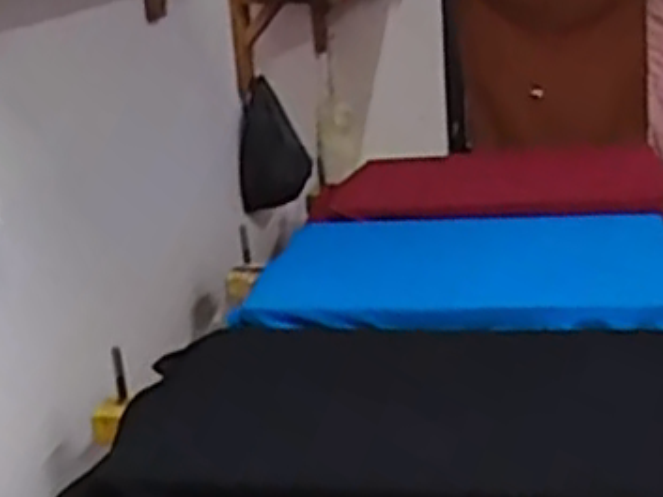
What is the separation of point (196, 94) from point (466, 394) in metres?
0.724

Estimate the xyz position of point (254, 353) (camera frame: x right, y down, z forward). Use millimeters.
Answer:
(-105, 143, 1496)

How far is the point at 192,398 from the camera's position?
57.91 inches

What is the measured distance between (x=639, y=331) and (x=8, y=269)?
780 millimetres

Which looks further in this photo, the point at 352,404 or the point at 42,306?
the point at 352,404

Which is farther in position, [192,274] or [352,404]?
[192,274]

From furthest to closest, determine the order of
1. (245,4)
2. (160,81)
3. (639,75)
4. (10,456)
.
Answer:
(639,75) → (245,4) → (160,81) → (10,456)

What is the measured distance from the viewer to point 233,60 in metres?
1.974

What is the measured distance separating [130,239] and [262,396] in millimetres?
433

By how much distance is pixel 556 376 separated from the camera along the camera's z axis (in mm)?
1441

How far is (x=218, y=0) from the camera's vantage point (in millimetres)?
1894

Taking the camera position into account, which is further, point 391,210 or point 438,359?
point 391,210

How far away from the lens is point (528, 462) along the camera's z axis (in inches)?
58.73

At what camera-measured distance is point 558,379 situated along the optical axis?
1.445 metres

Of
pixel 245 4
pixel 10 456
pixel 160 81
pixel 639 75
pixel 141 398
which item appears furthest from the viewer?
pixel 639 75

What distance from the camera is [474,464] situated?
1509mm

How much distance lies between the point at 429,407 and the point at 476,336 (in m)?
0.129

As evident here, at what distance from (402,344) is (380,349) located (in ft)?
0.105

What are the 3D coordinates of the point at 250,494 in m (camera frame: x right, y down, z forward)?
(-0.079, 0.241, 1.084)

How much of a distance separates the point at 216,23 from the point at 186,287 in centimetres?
47.0

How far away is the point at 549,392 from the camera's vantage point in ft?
4.771

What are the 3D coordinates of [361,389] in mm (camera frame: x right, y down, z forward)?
(41, 194, 1516)

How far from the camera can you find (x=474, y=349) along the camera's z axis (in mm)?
1455
